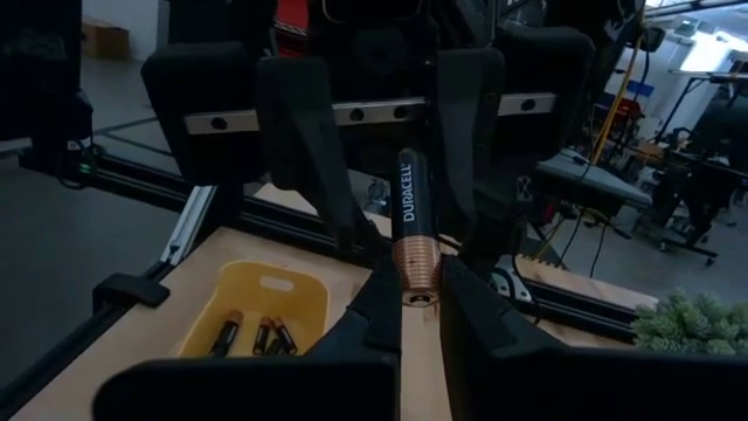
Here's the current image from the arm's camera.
Q1. If this photo were mirrored left-to-right, would the Duracell battery at pixel (229,329) then appear to the left of the black-and-copper battery at pixel (416,256)?
A1. No

Q2. If the goal is to get the Duracell battery at pixel (229,329) farther from the photo's vertical midline, should I tap its right or left side?
A2. Right

Q3. Sweeping your eyes across from the right edge, would the yellow bin at pixel (261,290) be seen before or after the midpoint?
A3. After

Q4. Because of the yellow bin at pixel (261,290), which side of the frame is the risky lane, left or right?
A4. Left

Q5. In a depth visualization where nearer surfaces are drawn brighter, which would appear brighter, the black-and-copper battery at pixel (416,256) or the Duracell battery at pixel (229,329)?
A5. The black-and-copper battery

